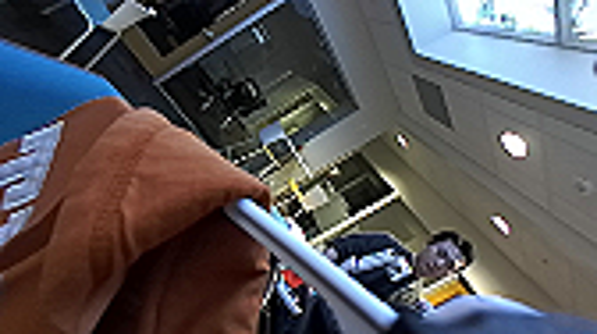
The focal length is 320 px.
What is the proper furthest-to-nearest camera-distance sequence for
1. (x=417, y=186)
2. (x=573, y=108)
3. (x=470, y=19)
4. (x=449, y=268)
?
(x=417, y=186) > (x=470, y=19) > (x=573, y=108) > (x=449, y=268)

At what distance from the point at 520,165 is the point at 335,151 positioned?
2062 mm

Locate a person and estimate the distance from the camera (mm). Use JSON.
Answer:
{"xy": [428, 261], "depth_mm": 1557}

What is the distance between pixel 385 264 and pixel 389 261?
0.024m

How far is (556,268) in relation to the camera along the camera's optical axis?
326.6 cm

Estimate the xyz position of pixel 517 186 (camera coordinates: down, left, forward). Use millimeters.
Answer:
(107, -2203, 3135)

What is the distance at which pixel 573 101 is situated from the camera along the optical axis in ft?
6.905

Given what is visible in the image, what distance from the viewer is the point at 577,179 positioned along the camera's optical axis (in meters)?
2.408

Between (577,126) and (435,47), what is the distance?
1619mm

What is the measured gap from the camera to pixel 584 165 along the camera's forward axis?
2.289 m

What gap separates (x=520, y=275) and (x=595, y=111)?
2.587m

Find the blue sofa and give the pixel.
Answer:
[40,79]

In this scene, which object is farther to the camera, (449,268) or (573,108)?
(573,108)

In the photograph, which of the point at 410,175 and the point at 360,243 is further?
the point at 410,175

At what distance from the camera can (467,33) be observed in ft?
10.675

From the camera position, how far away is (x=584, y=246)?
259.7cm

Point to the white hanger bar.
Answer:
(303, 268)

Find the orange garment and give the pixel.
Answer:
[115,214]

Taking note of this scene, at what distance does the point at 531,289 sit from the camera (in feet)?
12.183

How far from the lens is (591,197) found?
2.371 meters

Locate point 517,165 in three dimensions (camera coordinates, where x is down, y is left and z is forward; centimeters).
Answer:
(-9.9, -209.0, 297.4)
